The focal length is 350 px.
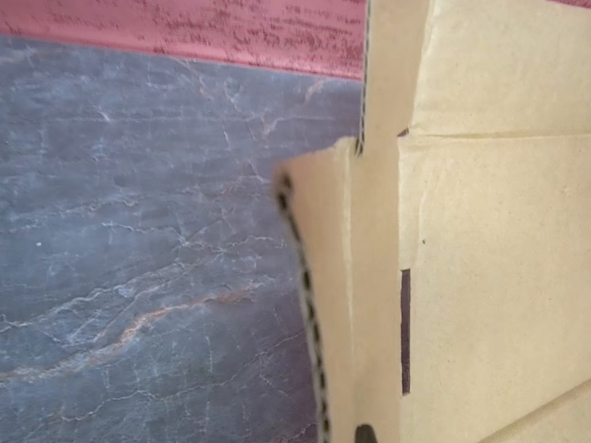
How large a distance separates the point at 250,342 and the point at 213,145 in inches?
6.89

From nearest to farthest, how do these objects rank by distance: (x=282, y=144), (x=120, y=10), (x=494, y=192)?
(x=494, y=192) < (x=282, y=144) < (x=120, y=10)

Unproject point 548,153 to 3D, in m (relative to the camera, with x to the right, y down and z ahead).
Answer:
(0.121, -0.031, 0.151)

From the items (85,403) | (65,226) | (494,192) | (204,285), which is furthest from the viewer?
(65,226)

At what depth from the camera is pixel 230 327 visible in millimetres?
240

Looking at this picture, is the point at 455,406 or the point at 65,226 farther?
the point at 65,226

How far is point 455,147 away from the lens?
0.136 m

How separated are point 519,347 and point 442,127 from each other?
0.394ft

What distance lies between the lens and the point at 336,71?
1.375 ft

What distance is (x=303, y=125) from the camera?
0.356 meters

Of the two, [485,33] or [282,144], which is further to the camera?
[282,144]

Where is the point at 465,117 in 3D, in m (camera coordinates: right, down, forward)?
(0.069, -0.039, 0.134)

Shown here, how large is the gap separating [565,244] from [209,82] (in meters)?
0.343

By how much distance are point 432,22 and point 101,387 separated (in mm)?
244

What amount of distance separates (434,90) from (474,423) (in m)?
0.154

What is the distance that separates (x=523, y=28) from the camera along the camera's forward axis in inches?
4.99

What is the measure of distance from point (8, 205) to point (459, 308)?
0.313 metres

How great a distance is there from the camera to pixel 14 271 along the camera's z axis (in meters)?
0.258

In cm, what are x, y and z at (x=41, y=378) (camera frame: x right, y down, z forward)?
(-14.4, 8.6, 22.1)

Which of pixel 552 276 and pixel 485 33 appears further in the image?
pixel 552 276

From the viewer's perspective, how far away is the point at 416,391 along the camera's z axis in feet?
0.486

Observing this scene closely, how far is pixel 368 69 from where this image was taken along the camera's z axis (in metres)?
0.105

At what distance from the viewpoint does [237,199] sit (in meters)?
0.301
